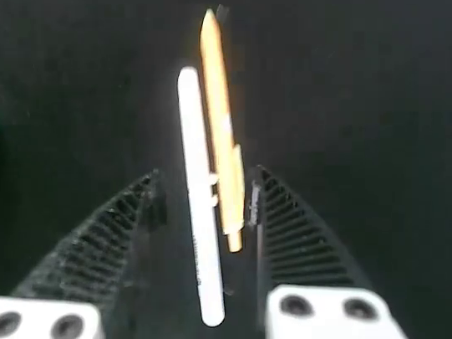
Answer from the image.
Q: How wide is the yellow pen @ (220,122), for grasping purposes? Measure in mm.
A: 13 millimeters
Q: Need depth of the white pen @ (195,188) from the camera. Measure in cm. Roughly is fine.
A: 21 centimeters
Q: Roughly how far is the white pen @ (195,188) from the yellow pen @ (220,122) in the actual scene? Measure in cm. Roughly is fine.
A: 4 centimeters
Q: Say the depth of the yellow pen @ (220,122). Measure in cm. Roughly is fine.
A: 22 centimeters
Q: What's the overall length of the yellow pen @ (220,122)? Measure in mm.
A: 147 millimeters
